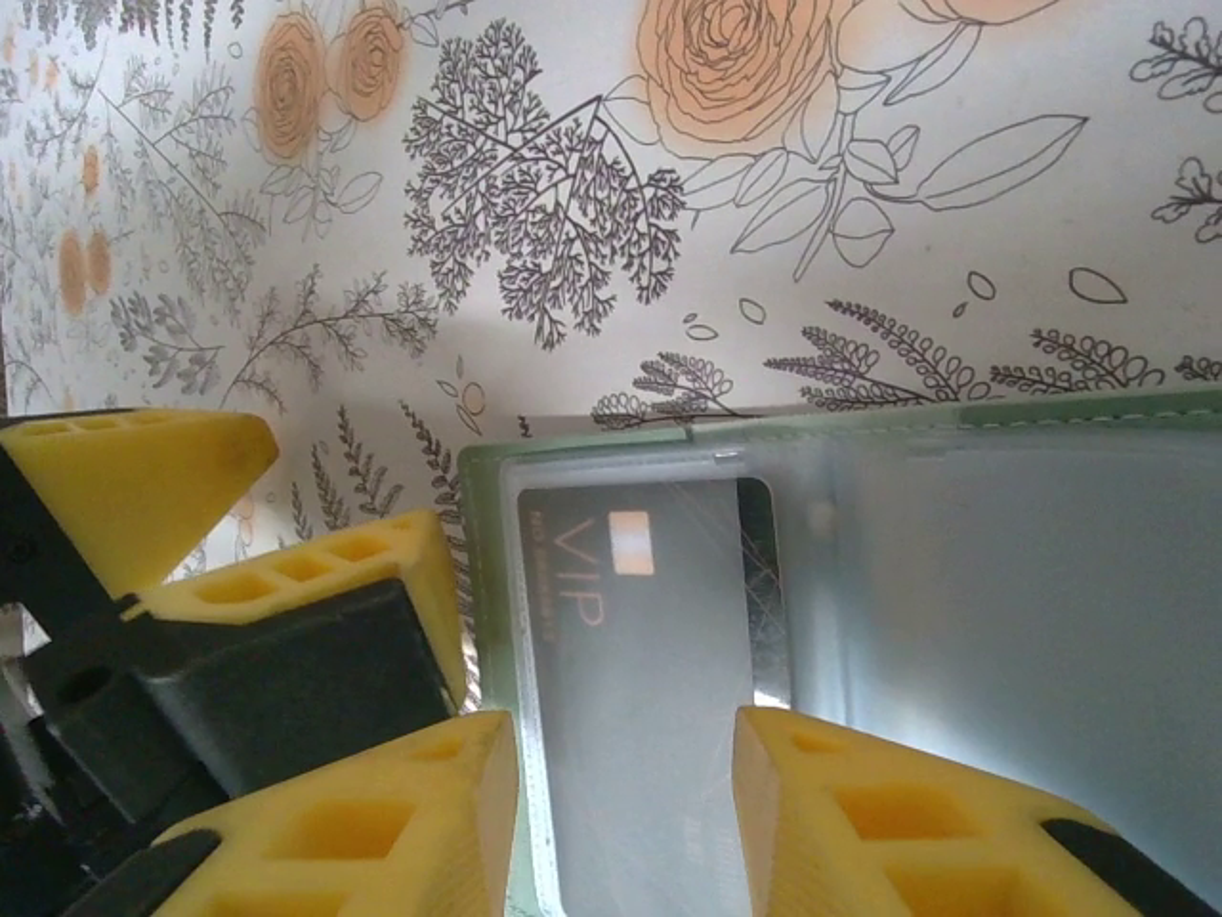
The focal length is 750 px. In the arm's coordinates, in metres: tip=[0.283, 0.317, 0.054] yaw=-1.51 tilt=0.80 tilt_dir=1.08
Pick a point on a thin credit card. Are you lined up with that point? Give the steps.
Thin credit card: pixel (659, 635)
Spot straight below the gripper: (775, 665)
Offset right in the picture ≈ -0.023 m
Offset up in the picture ≈ 0.001 m
Picture right, in the arm's axes = (cos(yaw), sin(yaw)) = (cos(-1.51), sin(-1.51)) = (0.061, -0.998)
Picture up, in the arm's axes = (-sin(yaw), cos(yaw)) = (0.998, 0.061)
Move = offset right × picture right + offset up × picture up = -0.023 × (0.061, -0.998) + 0.001 × (0.998, 0.061) = (0.000, 0.023) m
New position = tip + move = (0.283, 0.317) + (0.000, 0.023) = (0.283, 0.340) m
Length of the move = √(0.000² + 0.023²) = 0.023 m
Lined up (within 0.02 m)? 0.023 ≥ 0.02, so no
